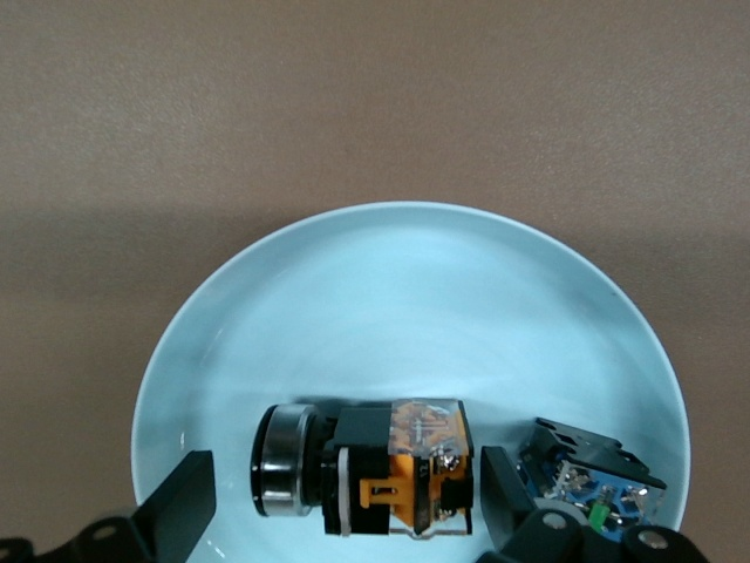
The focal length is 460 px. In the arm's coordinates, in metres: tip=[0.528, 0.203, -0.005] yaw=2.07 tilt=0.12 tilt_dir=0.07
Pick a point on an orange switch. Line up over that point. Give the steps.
Orange switch: pixel (369, 472)
Spot straight below the gripper: (350, 458)
Error right in the picture ≈ 0.009 m
Error up in the picture ≈ 0.014 m, ignoring height (the point only appears below the landing spot because of the viewpoint)
Picture right, in the arm's axes = (cos(yaw), sin(yaw)) = (cos(2.07), sin(2.07)) = (-0.479, 0.878)
Picture up, in the arm's axes = (-sin(yaw), cos(yaw)) = (-0.878, -0.479)
Move = error right × picture right + error up × picture up = 0.009 × (-0.479, 0.878) + 0.014 × (-0.878, -0.479) = (-0.017, 0.001) m
Goal = tip + move = (0.528, 0.203) + (-0.017, 0.001) = (0.511, 0.204) m
Distance to move = √((-0.017)² + 0.001²) = 0.017 m
Lined up before the move (within 0.02 m)? 0.017 < 0.02, so yes
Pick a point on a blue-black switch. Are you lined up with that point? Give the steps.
Blue-black switch: pixel (587, 485)
Spot straight below the gripper: (350, 458)
Error right in the picture ≈ 0.075 m
Error up in the picture ≈ 0.004 m
Picture right, in the arm's axes = (cos(yaw), sin(yaw)) = (cos(2.07), sin(2.07)) = (-0.479, 0.878)
Picture up, in the arm's axes = (-sin(yaw), cos(yaw)) = (-0.878, -0.479)
Move = error right × picture right + error up × picture up = 0.075 × (-0.479, 0.878) + 0.004 × (-0.878, -0.479) = (-0.039, 0.064) m
Goal = tip + move = (0.528, 0.203) + (-0.039, 0.064) = (0.489, 0.267) m
Distance to move = √((-0.039)² + 0.064²) = 0.075 m
Lined up (within 0.02 m)? 0.075 ≥ 0.02, so no
